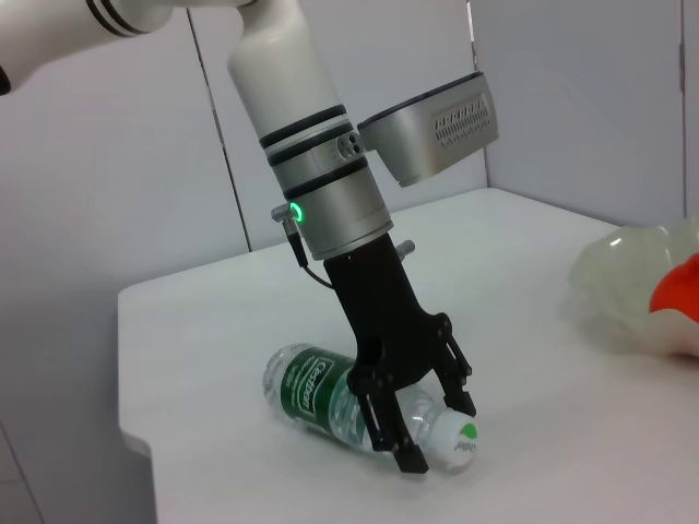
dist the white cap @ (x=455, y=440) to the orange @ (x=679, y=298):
22 cm.
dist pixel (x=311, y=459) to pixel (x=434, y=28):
71 cm.
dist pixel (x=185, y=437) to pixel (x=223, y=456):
5 cm.
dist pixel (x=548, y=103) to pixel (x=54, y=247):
68 cm.
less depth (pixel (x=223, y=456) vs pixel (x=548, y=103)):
Pixel (x=223, y=456).
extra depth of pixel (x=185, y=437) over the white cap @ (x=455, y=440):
13 cm.
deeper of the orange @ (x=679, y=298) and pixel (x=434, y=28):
Pixel (x=434, y=28).
